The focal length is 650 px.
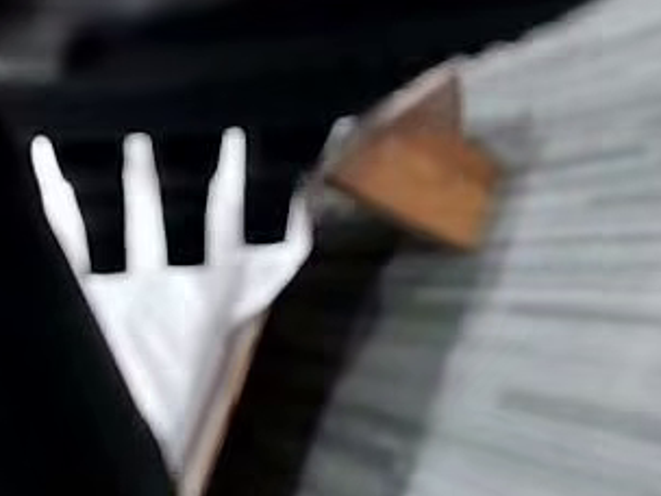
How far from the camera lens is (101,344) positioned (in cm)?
6.7

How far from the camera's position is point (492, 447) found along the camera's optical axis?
3.129 feet

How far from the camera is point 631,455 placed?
838 mm

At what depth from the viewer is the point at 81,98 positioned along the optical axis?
66 mm

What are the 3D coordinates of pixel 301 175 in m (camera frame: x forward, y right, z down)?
(0.130, -0.006, -0.014)

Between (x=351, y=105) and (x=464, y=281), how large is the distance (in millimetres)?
1029

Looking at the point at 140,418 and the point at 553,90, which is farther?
the point at 553,90

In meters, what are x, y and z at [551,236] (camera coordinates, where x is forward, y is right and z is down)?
(1.001, 0.295, -0.017)

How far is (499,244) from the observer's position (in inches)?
41.75

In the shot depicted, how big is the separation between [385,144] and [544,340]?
33.5cm

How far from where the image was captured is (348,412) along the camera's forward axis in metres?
1.172

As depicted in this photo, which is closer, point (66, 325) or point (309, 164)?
point (66, 325)

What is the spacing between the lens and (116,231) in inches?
5.26

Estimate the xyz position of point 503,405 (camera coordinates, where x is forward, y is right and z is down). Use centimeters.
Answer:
(96.0, 22.5, 21.3)

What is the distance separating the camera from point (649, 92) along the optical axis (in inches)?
38.33

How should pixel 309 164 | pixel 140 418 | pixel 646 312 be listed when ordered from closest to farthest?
pixel 140 418, pixel 309 164, pixel 646 312

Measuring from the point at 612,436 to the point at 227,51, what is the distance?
897mm

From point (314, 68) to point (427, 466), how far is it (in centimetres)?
101.8

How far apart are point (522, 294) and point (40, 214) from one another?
0.982 m

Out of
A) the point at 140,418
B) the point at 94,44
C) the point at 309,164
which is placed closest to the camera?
the point at 94,44

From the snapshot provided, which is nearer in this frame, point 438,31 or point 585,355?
point 438,31

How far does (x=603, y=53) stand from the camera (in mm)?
1051

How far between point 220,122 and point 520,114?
1102 millimetres
